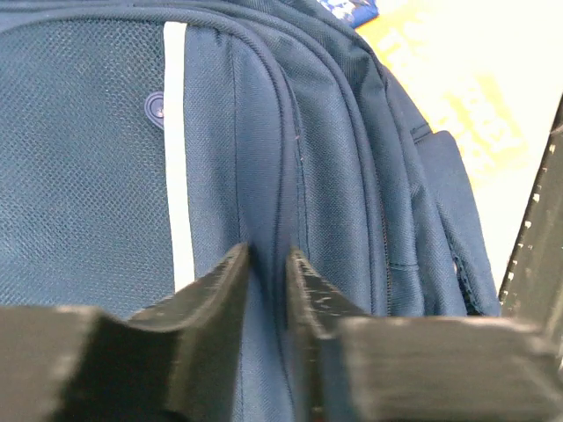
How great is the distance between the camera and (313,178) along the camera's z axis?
0.544 feet

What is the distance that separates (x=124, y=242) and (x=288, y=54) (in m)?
0.120

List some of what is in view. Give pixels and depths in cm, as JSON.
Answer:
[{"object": "bag", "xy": [88, 176], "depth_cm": 16.0}]

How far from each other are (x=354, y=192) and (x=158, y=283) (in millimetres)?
103

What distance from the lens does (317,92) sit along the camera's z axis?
0.544ft

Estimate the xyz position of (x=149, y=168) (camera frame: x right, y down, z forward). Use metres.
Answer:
(-0.062, -0.021, 0.162)

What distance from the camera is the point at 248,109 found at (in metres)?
0.157

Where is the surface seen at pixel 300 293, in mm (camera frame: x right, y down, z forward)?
(6, 24, 102)

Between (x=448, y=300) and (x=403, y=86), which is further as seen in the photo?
(x=403, y=86)

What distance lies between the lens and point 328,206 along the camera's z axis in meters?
0.165

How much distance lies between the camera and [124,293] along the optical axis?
0.539 feet

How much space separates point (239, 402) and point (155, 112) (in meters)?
0.139

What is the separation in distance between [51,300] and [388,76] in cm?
20.7

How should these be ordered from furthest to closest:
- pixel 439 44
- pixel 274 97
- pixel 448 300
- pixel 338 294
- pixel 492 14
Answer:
pixel 492 14 → pixel 439 44 → pixel 448 300 → pixel 274 97 → pixel 338 294

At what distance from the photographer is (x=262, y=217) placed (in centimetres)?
15.6

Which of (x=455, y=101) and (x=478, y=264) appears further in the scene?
(x=455, y=101)

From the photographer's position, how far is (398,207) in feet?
0.581

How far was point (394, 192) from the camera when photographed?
0.177m
